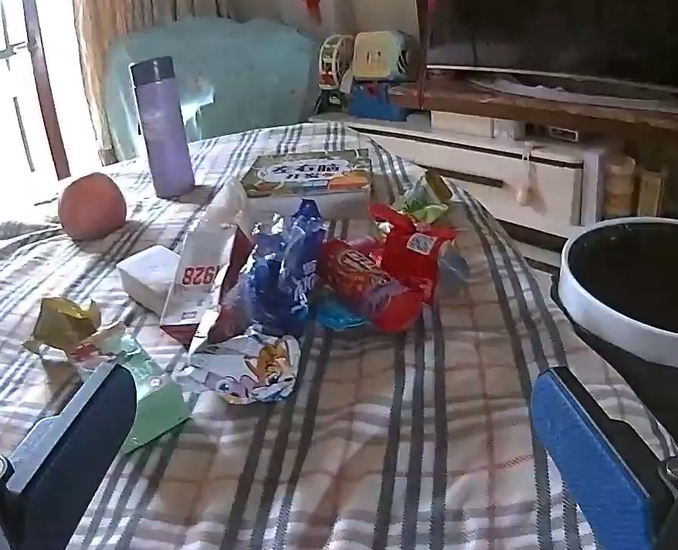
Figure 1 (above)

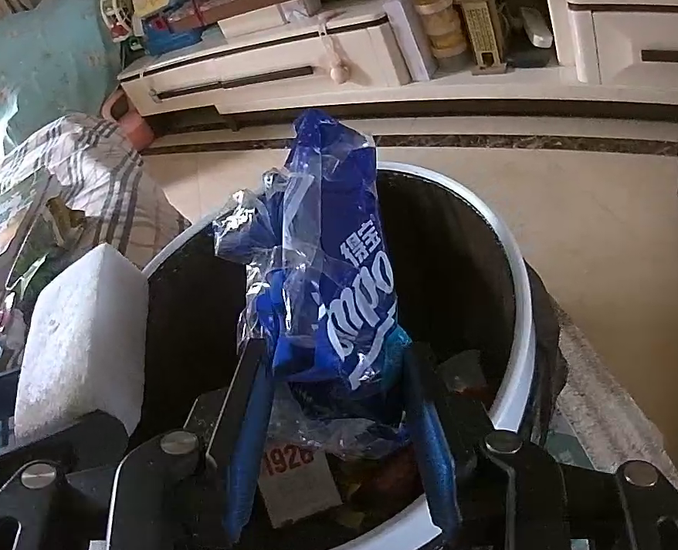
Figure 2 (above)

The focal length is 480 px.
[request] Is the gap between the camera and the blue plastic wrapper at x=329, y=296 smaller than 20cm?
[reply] Yes
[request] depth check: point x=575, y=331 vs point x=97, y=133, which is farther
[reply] Point x=97, y=133
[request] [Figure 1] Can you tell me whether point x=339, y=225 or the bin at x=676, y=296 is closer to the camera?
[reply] The bin at x=676, y=296
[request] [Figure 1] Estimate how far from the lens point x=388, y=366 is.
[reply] About 28.9cm
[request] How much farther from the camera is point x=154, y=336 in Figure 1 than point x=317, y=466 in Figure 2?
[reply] 12.3cm
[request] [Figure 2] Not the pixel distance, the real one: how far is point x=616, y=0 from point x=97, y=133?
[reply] About 92.8cm
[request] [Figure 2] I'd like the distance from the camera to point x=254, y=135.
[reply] About 143.7cm
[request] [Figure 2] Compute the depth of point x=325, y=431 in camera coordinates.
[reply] About 12.4cm
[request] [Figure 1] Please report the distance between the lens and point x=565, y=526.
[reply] About 17.6cm
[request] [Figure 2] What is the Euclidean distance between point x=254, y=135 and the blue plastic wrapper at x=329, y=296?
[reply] About 142.1cm
